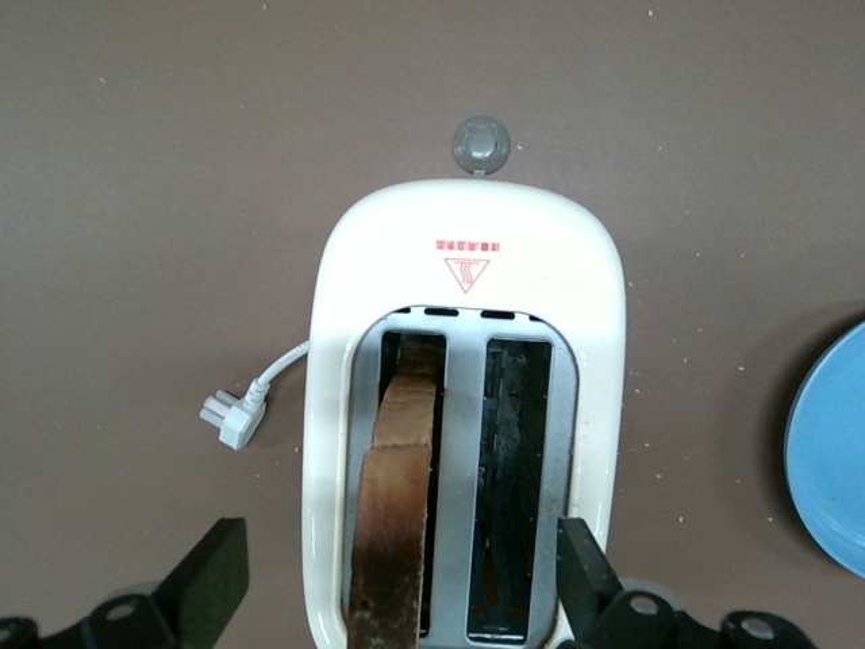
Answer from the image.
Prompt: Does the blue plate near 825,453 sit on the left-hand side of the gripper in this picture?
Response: nope

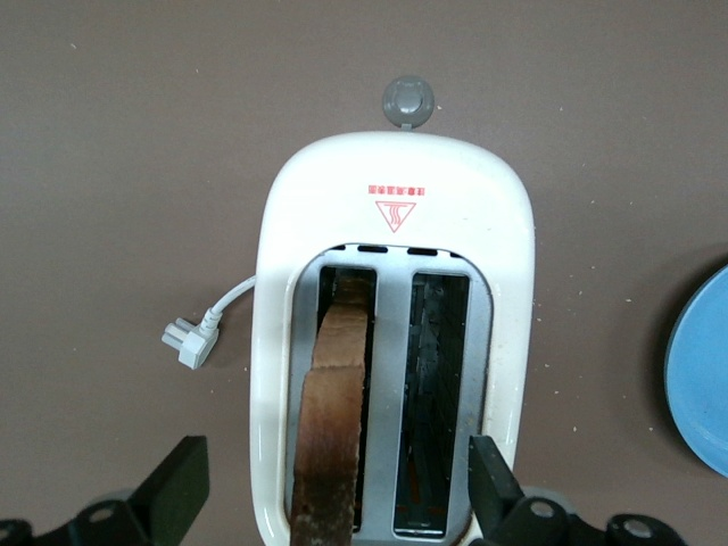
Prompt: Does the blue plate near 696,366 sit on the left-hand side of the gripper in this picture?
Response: nope

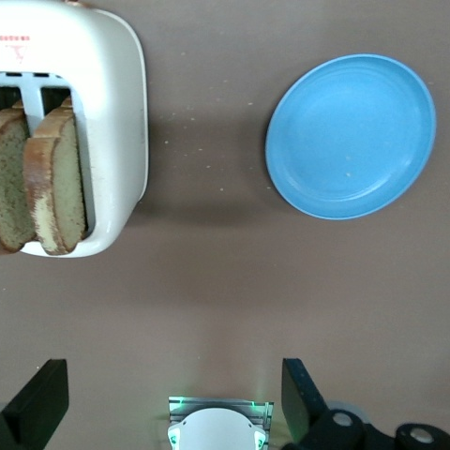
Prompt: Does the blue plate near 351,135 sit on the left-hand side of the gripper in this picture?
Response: nope

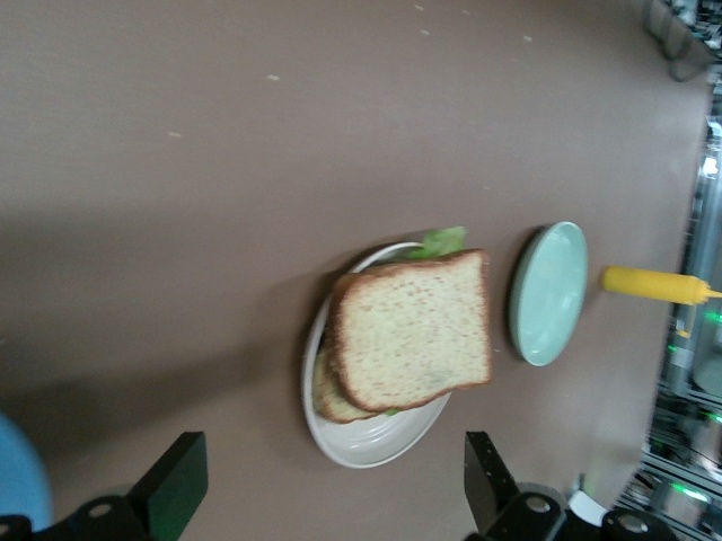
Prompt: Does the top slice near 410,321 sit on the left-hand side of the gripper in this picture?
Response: nope

